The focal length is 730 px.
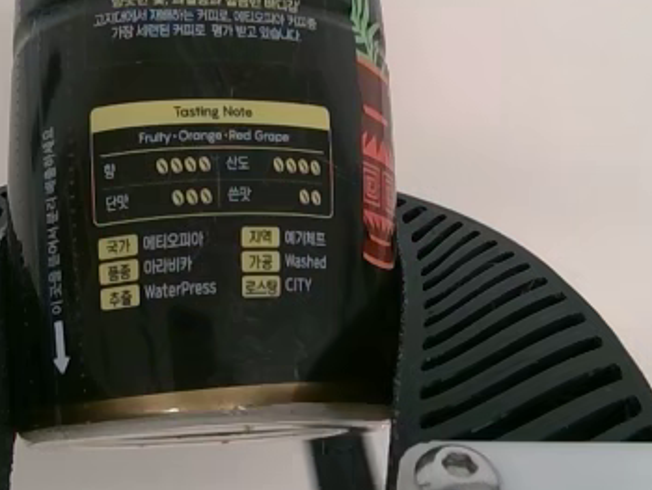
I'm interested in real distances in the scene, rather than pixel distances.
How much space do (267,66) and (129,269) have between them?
1.28 inches

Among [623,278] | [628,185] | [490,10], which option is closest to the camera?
[623,278]

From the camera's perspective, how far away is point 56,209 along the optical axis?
93mm

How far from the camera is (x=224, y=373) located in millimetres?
89

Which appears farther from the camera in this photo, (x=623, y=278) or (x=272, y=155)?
(x=623, y=278)

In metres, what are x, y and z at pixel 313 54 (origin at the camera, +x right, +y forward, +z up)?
(-0.002, 0.100, 0.026)

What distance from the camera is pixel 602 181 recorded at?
0.303 metres

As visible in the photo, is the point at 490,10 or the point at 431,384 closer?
the point at 431,384

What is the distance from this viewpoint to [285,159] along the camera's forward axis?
9.6 centimetres

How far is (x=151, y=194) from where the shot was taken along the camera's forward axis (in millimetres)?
91

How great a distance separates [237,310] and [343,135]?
0.029 meters

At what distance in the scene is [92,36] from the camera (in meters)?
0.093

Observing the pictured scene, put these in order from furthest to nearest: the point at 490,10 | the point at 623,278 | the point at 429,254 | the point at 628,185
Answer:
the point at 490,10
the point at 628,185
the point at 623,278
the point at 429,254

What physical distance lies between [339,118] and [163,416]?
46 mm

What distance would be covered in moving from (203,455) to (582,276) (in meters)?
0.151

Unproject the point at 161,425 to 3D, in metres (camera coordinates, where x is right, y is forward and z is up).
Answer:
(-0.020, 0.090, -0.022)

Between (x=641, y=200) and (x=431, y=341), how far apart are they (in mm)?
242

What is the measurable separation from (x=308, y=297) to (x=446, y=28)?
0.901ft

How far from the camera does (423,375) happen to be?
3.33 inches

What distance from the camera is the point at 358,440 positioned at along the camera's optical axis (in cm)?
22.4

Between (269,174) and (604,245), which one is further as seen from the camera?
(604,245)

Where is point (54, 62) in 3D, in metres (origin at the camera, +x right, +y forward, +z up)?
(-0.036, 0.094, 0.024)

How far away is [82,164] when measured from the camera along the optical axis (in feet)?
0.301
